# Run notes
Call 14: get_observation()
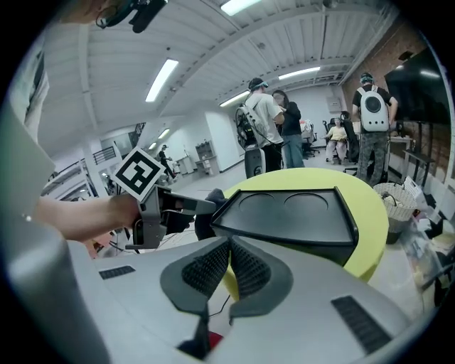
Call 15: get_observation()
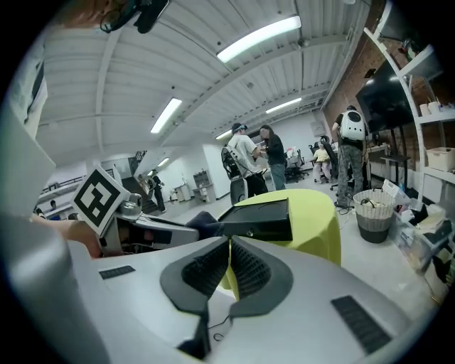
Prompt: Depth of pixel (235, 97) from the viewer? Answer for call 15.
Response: 2.59 m

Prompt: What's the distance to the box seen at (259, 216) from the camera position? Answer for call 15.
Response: 0.33 m

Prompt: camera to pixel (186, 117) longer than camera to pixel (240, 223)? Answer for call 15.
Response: yes

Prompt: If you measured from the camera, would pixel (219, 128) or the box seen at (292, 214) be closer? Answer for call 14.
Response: the box seen at (292, 214)

